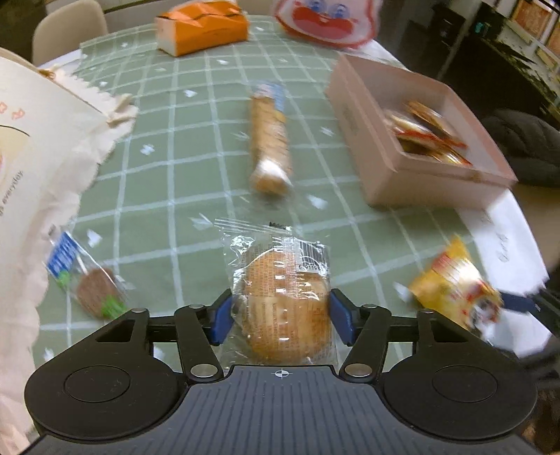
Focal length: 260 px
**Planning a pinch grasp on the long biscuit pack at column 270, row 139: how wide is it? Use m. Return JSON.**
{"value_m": 0.034}

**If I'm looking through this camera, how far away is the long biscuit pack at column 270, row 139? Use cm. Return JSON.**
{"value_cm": 22.4}

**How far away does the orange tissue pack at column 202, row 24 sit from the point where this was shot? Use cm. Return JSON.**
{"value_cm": 32.2}

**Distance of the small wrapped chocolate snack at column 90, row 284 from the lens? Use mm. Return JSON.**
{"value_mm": 154}

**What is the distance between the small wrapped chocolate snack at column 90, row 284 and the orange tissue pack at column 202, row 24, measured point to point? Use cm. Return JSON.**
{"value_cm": 42.1}

